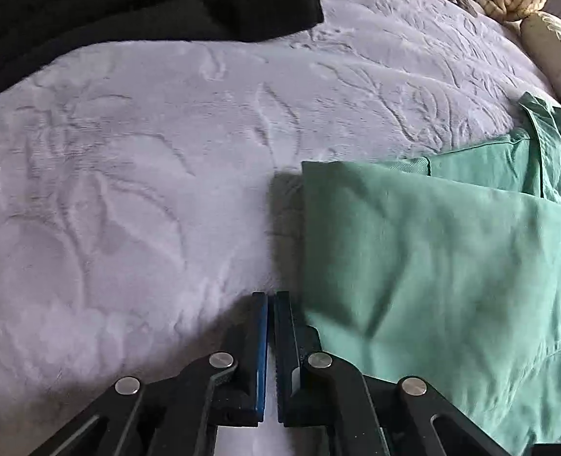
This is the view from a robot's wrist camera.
Operator: Distance between the point at (214, 236) and the green shirt @ (450, 261) please
(Unit: millimeters) A rough figure will do.
Robot: approx. 101 millimeters
Operator: I'm wondering how far the lilac bedspread @ (110, 193) is from the point at (69, 259). (Unit: millimeters) A rough figure will do.
Robot: approx. 30 millimeters
Operator: I want to know how far the green shirt @ (450, 261) is from the camera. (Unit: millimeters) A rough figure will do.
Robot: approx. 117 millimeters
Operator: What distance is there between the point at (504, 269) and the point at (261, 168) (millimeters)? A rough figure will do.
Robot: approx. 134 millimeters
